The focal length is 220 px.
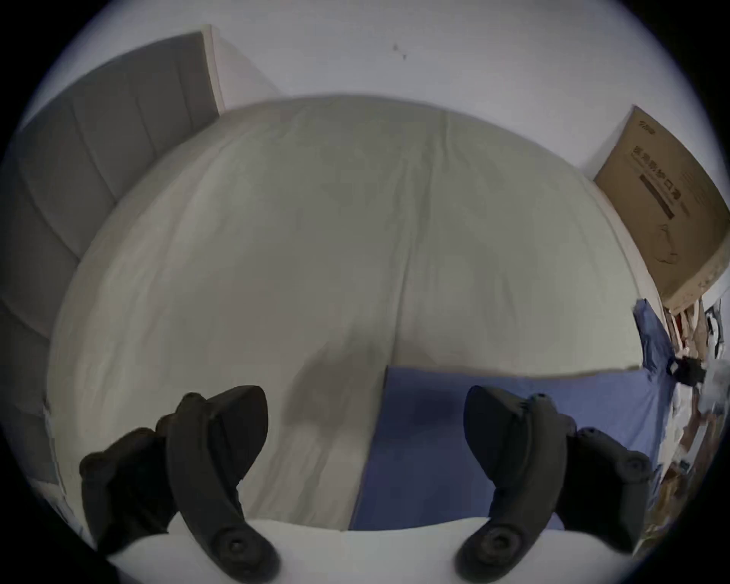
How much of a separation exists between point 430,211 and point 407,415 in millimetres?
169

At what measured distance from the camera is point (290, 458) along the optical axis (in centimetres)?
9.0

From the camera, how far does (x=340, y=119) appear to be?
1.028 ft

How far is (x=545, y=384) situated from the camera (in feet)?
0.375

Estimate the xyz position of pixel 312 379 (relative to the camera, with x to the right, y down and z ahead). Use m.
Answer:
(-0.030, 0.049, 0.113)

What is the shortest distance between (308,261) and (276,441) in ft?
0.391

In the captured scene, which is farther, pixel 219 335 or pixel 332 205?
pixel 332 205

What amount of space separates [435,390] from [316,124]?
416 millimetres

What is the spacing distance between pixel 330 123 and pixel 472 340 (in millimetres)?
388

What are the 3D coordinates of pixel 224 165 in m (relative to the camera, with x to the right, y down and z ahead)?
(-0.198, -0.180, 0.227)

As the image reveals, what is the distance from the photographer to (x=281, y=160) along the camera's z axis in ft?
0.738

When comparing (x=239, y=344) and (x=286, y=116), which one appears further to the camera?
(x=286, y=116)

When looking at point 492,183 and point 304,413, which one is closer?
point 304,413

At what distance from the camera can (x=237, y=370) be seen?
0.111 metres

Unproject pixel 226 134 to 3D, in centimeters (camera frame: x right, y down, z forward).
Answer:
(-28.3, -32.3, 30.1)

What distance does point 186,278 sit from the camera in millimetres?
138

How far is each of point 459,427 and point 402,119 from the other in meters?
0.474

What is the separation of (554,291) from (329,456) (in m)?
0.227

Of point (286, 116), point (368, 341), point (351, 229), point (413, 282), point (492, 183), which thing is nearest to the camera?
point (368, 341)

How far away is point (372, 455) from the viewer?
0.095 meters

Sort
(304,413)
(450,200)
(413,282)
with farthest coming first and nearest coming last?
(450,200)
(413,282)
(304,413)

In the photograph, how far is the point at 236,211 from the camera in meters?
0.177

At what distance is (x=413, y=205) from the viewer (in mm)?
189
